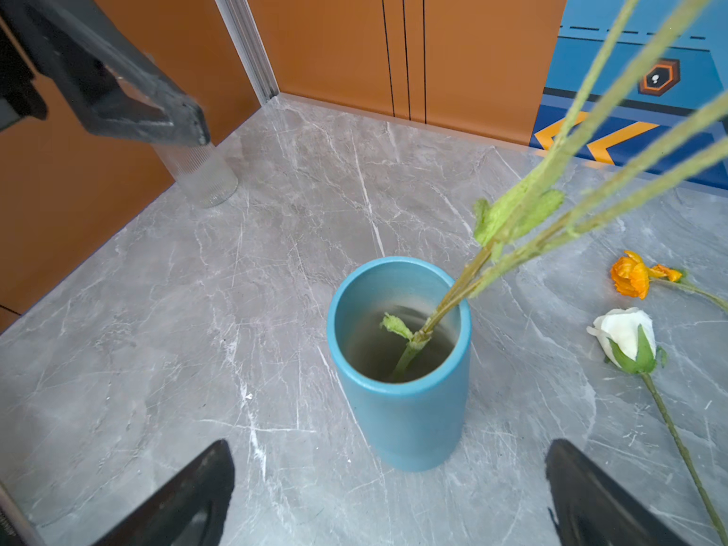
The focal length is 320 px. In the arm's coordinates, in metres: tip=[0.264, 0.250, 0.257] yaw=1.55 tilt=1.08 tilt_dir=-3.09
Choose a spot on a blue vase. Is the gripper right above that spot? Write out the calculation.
Blue vase: at (407, 415)
Going straight down, the gripper lands at: (420, 492)
Offset right in the image: about 0.003 m
Offset up in the image: about 0.023 m
Image right, in the arm's axes = (cos(yaw), sin(yaw)) = (cos(1.55), sin(1.55)) = (0.021, 1.000)
Image up, in the arm's axes = (-sin(yaw), cos(yaw)) = (-1.000, 0.021)
Move = offset right * image right + offset up * image up = 0.003 * (0.021, 1.000) + 0.023 * (-1.000, 0.021) = (-0.023, 0.003) m
Goal = tip + move = (0.264, 0.250) + (-0.023, 0.003) = (0.241, 0.253) m
Distance to move = sqrt((-0.023)^2 + 0.003^2) = 0.023 m
Lined up (within 0.02 m)? 0.023 >= 0.02, so no
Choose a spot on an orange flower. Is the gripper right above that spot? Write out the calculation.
Orange flower: at (631, 274)
Going straight down, the gripper lands at: (420, 492)
Offset right in the image: about 0.251 m
Offset up in the image: about 0.190 m
Image right, in the arm's axes = (cos(yaw), sin(yaw)) = (cos(1.55), sin(1.55)) = (0.021, 1.000)
Image up, in the arm's axes = (-sin(yaw), cos(yaw)) = (-1.000, 0.021)
Move = offset right * image right + offset up * image up = 0.251 * (0.021, 1.000) + 0.190 * (-1.000, 0.021) = (-0.185, 0.255) m
Goal = tip + move = (0.264, 0.250) + (-0.185, 0.255) = (0.079, 0.505) m
Distance to move = sqrt((-0.185)^2 + 0.255^2) = 0.315 m
Lined up (within 0.02 m)? 0.315 >= 0.02, so no
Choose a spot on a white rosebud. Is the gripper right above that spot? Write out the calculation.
White rosebud: at (618, 325)
Going straight down, the gripper lands at: (420, 492)
Offset right in the image: about 0.209 m
Offset up in the image: about 0.129 m
Image right, in the arm's axes = (cos(yaw), sin(yaw)) = (cos(1.55), sin(1.55)) = (0.021, 1.000)
Image up, in the arm's axes = (-sin(yaw), cos(yaw)) = (-1.000, 0.021)
Move = offset right * image right + offset up * image up = 0.209 * (0.021, 1.000) + 0.129 * (-1.000, 0.021) = (-0.125, 0.212) m
Goal = tip + move = (0.264, 0.250) + (-0.125, 0.212) = (0.139, 0.462) m
Distance to move = sqrt((-0.125)^2 + 0.212^2) = 0.246 m
Lined up (within 0.02 m)? 0.246 >= 0.02, so no
